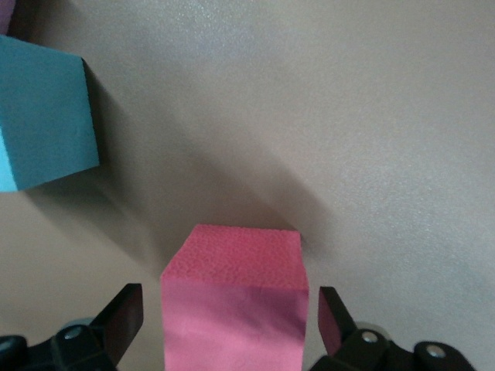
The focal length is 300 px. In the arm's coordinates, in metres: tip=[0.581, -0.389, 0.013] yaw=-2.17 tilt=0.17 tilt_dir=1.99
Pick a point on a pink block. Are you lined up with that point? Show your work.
Pink block: pixel (234, 284)
Spot straight below the gripper: (231, 302)
Offset right in the image: about 0.009 m
Offset up in the image: about 0.035 m
Image right, in the arm's axes = (cos(yaw), sin(yaw)) = (cos(-2.17), sin(-2.17)) = (-0.564, -0.826)
Image up, in the arm's axes = (-sin(yaw), cos(yaw)) = (0.826, -0.564)
Move = offset right * image right + offset up * image up = 0.009 * (-0.564, -0.826) + 0.035 * (0.826, -0.564) = (0.024, -0.027) m
New position = tip + move = (0.581, -0.389) + (0.024, -0.027) = (0.605, -0.416) m
Length of the move = sqrt(0.024^2 + (-0.027)^2) = 0.036 m
Lined up (within 0.02 m)? 0.036 >= 0.02, so no
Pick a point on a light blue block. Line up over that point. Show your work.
Light blue block: pixel (47, 141)
Spot straight below the gripper: (231, 302)
Offset right in the image: about -0.079 m
Offset up in the image: about 0.090 m
Image right, in the arm's axes = (cos(yaw), sin(yaw)) = (cos(-2.17), sin(-2.17)) = (-0.564, -0.826)
Image up, in the arm's axes = (-sin(yaw), cos(yaw)) = (0.826, -0.564)
Move = offset right * image right + offset up * image up = -0.079 * (-0.564, -0.826) + 0.090 * (0.826, -0.564) = (0.119, 0.014) m
New position = tip + move = (0.581, -0.389) + (0.119, 0.014) = (0.700, -0.375) m
Length of the move = sqrt(0.119^2 + 0.014^2) = 0.120 m
Lined up before the move (within 0.02 m)? 0.120 >= 0.02, so no
